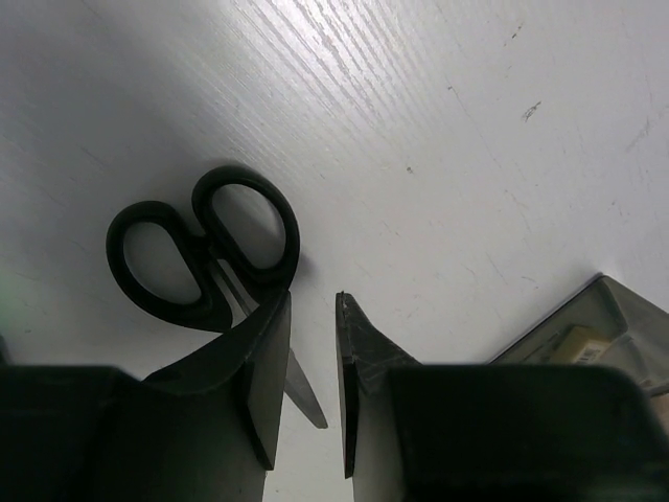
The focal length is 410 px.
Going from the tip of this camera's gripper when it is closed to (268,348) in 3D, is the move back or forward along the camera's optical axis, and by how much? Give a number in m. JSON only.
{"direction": "back", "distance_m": 0.043}

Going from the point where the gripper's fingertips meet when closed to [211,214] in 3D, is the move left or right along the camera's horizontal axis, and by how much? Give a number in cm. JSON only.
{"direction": "left", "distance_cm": 3.4}

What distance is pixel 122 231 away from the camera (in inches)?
5.34

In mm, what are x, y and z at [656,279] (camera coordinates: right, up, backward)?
(199, -15, -245)

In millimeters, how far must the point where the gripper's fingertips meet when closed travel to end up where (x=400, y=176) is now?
58

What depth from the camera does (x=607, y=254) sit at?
21.9 centimetres

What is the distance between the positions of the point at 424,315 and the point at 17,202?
169mm

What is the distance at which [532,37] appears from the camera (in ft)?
0.468

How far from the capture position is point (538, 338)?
0.757 feet

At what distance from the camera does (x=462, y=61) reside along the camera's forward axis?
140 mm

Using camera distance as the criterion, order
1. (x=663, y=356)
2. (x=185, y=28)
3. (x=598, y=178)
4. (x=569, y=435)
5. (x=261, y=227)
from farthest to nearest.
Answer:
(x=663, y=356)
(x=598, y=178)
(x=261, y=227)
(x=185, y=28)
(x=569, y=435)

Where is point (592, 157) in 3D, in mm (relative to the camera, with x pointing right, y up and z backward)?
(118, 43, -180)

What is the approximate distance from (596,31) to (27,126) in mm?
192

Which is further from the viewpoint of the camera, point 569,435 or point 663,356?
point 663,356

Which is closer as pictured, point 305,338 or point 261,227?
point 261,227

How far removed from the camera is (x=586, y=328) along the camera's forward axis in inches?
9.01

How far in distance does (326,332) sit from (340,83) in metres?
0.108

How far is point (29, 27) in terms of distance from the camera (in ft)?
0.342

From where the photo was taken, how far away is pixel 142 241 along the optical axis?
142 mm

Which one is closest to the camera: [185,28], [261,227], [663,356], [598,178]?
[185,28]

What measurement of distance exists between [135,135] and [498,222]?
150 millimetres

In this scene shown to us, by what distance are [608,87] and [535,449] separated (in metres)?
0.184

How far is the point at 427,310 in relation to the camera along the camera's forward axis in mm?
201

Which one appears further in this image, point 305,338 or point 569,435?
point 305,338

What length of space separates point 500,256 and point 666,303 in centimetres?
15.5

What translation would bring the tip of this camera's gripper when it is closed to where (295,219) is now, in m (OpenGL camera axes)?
(-0.006, 0.030, -0.004)

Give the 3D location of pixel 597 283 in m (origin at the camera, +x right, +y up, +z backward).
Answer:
(0.150, -0.016, -0.225)
